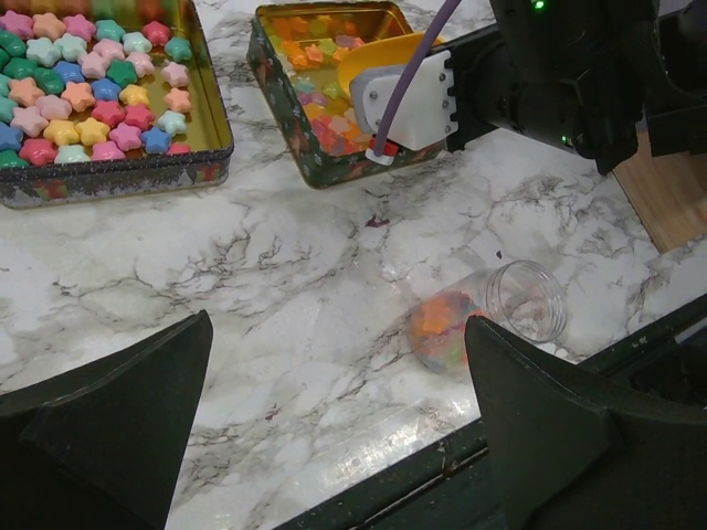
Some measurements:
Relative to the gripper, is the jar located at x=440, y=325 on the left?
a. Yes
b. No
b. No
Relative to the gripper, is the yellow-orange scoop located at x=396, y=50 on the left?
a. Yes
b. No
b. No
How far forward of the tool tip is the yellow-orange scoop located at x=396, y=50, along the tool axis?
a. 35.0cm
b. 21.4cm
a. 35.0cm
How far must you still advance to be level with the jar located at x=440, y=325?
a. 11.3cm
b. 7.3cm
a. 11.3cm
